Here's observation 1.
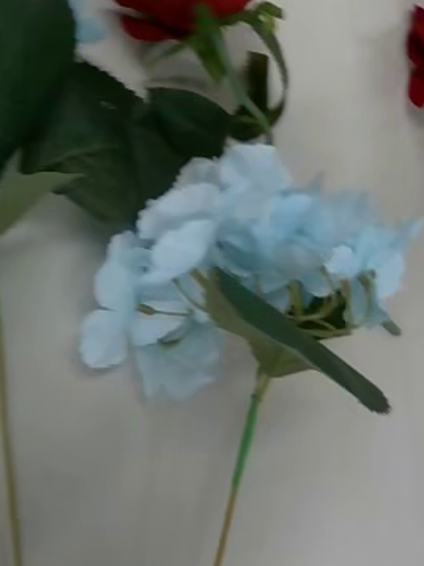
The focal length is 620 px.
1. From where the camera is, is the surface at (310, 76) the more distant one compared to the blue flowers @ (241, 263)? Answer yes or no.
Yes
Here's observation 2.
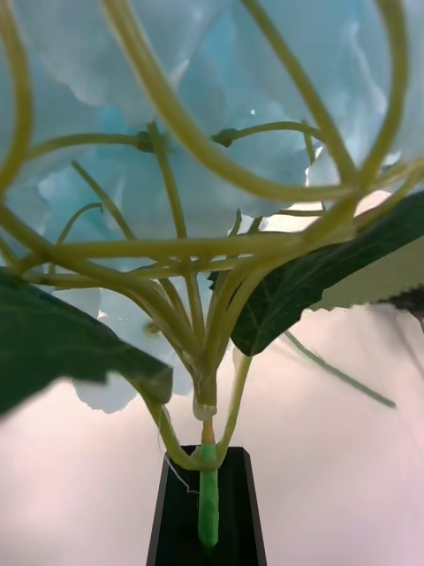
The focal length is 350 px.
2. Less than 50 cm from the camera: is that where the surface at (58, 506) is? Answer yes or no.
Yes
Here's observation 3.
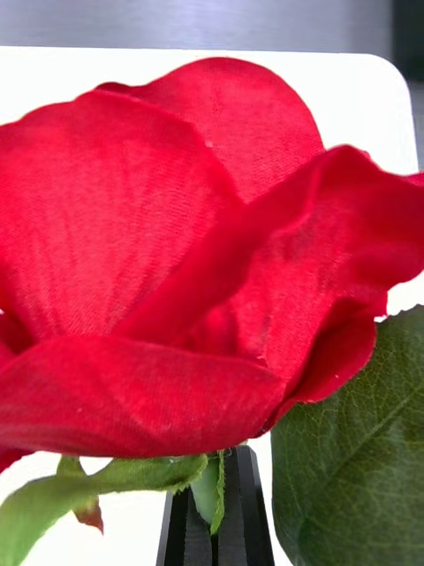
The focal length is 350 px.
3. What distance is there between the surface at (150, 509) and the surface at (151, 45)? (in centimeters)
45.6
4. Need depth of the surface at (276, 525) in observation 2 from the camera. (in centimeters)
31.0
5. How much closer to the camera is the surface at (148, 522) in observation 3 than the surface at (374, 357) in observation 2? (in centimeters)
9.5
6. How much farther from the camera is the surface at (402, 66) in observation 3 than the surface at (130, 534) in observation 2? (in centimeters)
14.6
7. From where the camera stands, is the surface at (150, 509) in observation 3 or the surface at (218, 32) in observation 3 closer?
surface at (150, 509) in observation 3
